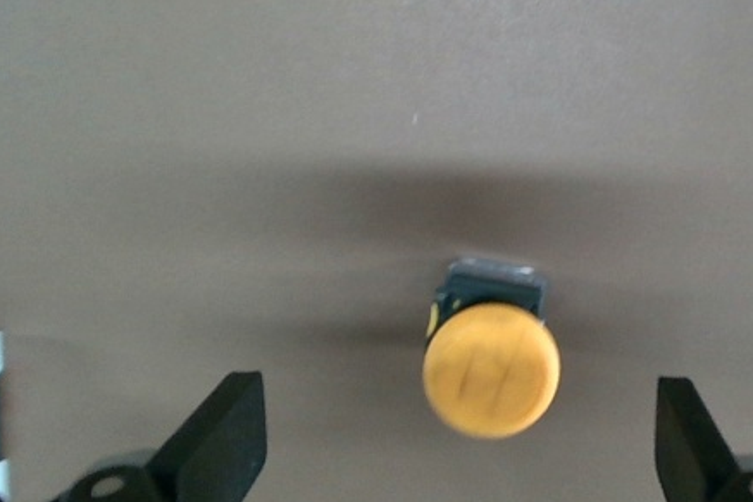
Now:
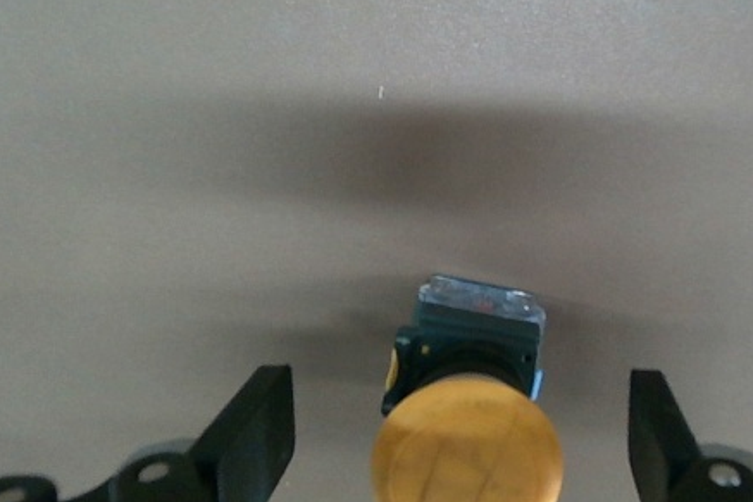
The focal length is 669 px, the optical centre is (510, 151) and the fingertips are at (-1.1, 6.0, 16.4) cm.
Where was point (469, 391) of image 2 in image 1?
[492, 312]
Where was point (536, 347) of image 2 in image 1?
[540, 300]
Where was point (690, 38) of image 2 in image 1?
[646, 71]
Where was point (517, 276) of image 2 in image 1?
[524, 257]
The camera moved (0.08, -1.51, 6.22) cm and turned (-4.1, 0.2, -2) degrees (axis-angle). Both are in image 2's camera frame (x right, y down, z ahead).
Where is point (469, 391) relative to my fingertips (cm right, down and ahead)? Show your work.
In image 1: (492, 312)
Lens distortion: small
With the camera's turn undone = (492, 312) rotated by (4.1, -0.2, 2) degrees = (485, 261)
Parallax in y = 261 - 391 = -130 px
Pixels from centre = 261 - 151 = 110 px
Depth = (focal length * move down - pixels from centre * move ahead) / parallax = (669 * (-1.51) - 110 * 6.22) / (-130) = (-1010.19 - 684.2) / (-130) = -1694.39 / (-130) = 13.0 cm
Right of the camera = (x - centre x) * depth / focal length = (469 - 510) * 13.0 / 669 = -0.8 cm
Down from the camera = (y - centre y) * depth / focal length = (391 - 151) * 13.0 / 669 = 4.7 cm
From the fingertips = (right, down, depth) - fingertips = (-0.8, 4.7, 13.0) - (-1.1, 6.0, 16.4) = (0.3, -1.3, -3.4) cm
Between the fingers? maybe
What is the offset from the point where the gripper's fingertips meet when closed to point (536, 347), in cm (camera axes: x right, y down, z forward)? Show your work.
In image 1: (540, 300)
Lens distortion: small
With the camera's turn undone = (540, 300) rotated by (4.1, -0.2, 2) degrees = (533, 251)
Parallax in y = 251 - 347 = -96 px
Pixels from centre = 251 - 151 = 100 px
Depth = (focal length * move down - pixels from centre * move ahead) / parallax = (669 * (-1.51) - 100 * 6.22) / (-96) = (-1010.19 - 622) / (-96) = -1632.19 / (-96) = 17.0 cm
Right of the camera = (x - centre x) * depth / focal length = (536 - 510) * 17.0 / 669 = 0.7 cm
Down from the camera = (y - centre y) * depth / focal length = (347 - 151) * 17.0 / 669 = 5.0 cm
From the fingertips = (right, down, depth) - fingertips = (0.7, 5.0, 17.0) - (-1.1, 6.0, 16.4) = (1.8, -1.0, 0.6) cm
Between the fingers? maybe
